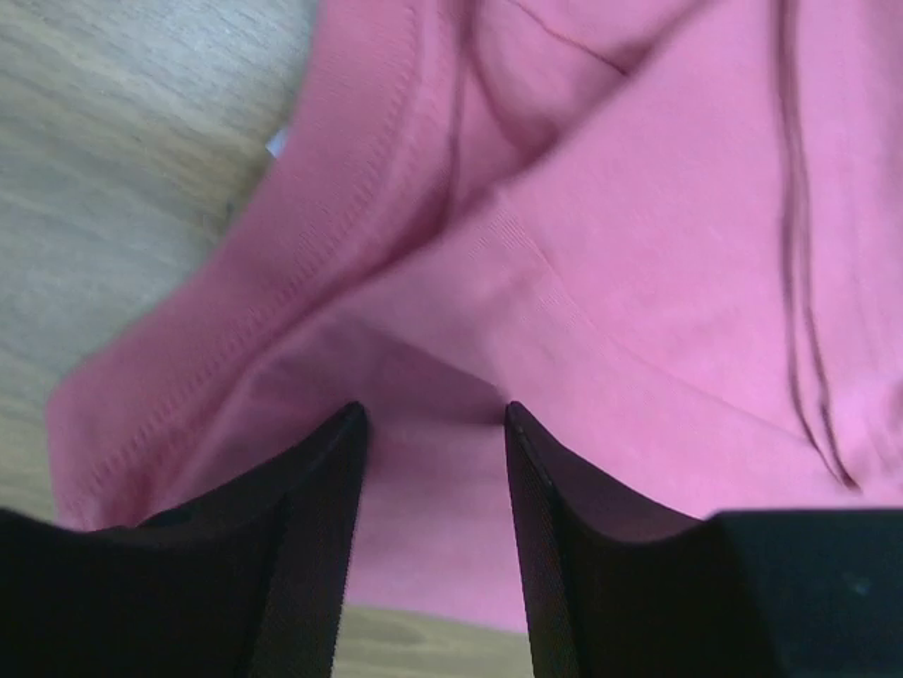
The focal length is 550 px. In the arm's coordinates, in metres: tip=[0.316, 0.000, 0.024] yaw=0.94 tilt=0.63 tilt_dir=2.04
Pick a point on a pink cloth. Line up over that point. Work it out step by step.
Pink cloth: pixel (613, 215)
Where the gripper would land: (428, 409)
Gap right in the picture ≈ 0.053 m
Gap up in the picture ≈ 0.051 m
Picture right, in the arm's axes = (cos(yaw), sin(yaw)) = (cos(0.94), sin(0.94)) = (0.590, 0.808)
Picture up, in the arm's axes = (-sin(yaw), cos(yaw)) = (-0.808, 0.590)
Move = gap right × picture right + gap up × picture up = 0.053 × (0.590, 0.808) + 0.051 × (-0.808, 0.590) = (-0.010, 0.073) m
Target = tip + move = (0.316, 0.000) + (-0.010, 0.073) = (0.306, 0.073) m
Length of the move = √((-0.010)² + 0.073²) = 0.074 m
Lined up already (within 0.02 m)? 0.074 ≥ 0.02, so no
